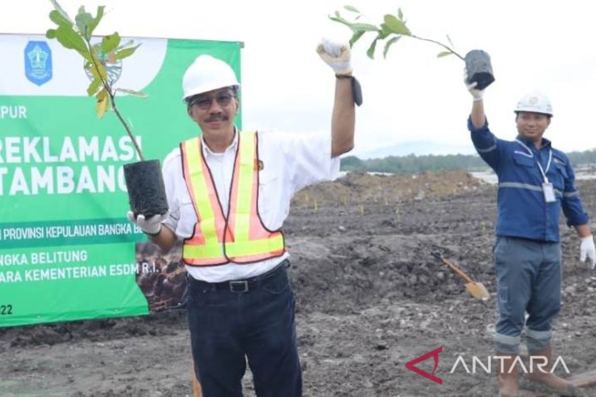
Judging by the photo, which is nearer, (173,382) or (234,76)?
(234,76)

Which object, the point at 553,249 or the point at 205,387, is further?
the point at 553,249

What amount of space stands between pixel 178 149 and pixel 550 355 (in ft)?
10.5

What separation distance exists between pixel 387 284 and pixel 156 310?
3.28m

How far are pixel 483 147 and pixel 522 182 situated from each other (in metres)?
0.35

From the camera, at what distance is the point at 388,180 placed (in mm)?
31062

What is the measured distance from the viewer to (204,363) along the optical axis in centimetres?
342

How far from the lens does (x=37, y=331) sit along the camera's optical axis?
22.6 feet

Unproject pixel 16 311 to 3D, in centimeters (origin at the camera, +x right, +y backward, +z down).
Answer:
(-224, -620, 90)

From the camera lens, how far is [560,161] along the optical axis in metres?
5.19

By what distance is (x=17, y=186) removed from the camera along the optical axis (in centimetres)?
605

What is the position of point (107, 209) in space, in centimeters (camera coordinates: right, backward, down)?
(-153, -622, 9)

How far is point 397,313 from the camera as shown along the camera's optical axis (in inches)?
307

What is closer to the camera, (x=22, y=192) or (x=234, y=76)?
(x=234, y=76)

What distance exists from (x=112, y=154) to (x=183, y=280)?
1201mm

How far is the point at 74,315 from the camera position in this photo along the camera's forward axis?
6.33 m

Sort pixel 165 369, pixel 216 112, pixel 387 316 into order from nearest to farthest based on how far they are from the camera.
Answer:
pixel 216 112, pixel 165 369, pixel 387 316

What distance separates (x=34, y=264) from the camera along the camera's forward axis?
20.2ft

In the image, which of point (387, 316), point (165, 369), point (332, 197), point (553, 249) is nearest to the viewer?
point (553, 249)

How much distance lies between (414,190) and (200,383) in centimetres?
2648

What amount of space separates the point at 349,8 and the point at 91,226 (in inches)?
131

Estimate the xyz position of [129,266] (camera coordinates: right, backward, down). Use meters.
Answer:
(-1.38, -6.35, 0.56)

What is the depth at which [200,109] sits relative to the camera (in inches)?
131
